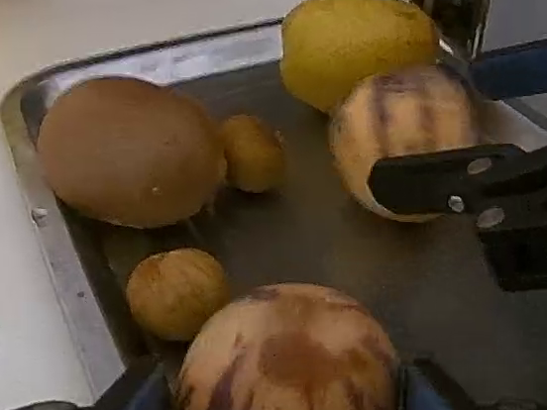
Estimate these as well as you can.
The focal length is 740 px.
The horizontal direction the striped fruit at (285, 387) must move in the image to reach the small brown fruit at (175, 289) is left.
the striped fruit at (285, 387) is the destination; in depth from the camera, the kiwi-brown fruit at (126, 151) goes closer
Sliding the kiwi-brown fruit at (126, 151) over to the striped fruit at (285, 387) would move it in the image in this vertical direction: down.
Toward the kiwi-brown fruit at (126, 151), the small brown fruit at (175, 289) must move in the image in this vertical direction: up.
